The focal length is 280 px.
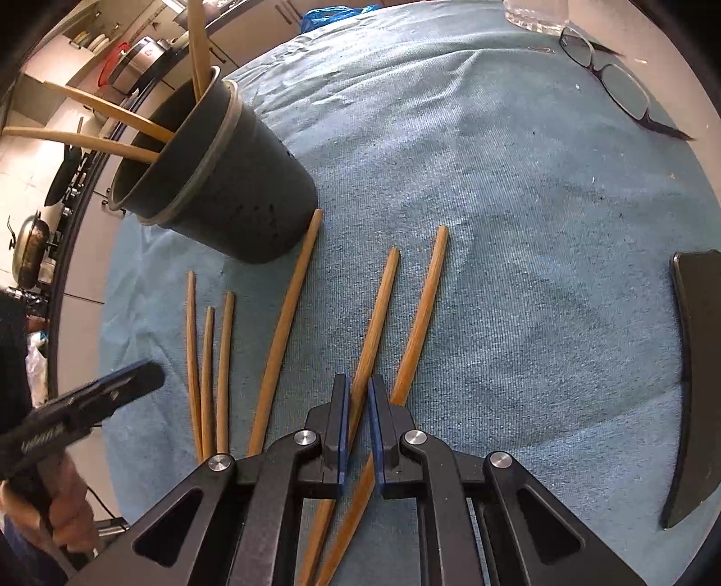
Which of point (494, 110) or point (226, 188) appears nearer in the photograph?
point (226, 188)

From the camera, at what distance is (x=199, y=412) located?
0.511 feet

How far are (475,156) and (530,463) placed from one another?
15.1 cm

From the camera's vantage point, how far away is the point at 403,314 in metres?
0.121

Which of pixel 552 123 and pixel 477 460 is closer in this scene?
pixel 477 460

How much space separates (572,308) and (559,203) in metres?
0.053

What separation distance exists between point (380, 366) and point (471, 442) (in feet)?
0.175

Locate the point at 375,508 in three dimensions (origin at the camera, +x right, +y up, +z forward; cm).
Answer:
(0.9, -9.3, 10.7)

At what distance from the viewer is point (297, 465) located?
0.066m

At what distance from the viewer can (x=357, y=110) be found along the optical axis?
15.6 centimetres

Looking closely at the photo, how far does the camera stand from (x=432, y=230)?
0.403 feet

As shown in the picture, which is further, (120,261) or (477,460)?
(120,261)

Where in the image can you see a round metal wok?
[29, 252]

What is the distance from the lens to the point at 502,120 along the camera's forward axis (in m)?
0.117

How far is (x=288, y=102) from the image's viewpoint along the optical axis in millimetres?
189

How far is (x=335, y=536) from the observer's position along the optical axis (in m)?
0.109

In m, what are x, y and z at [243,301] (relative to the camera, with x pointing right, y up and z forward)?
(-0.068, 0.006, 0.158)

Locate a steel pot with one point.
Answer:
(139,59)

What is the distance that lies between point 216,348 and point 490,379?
0.514 feet
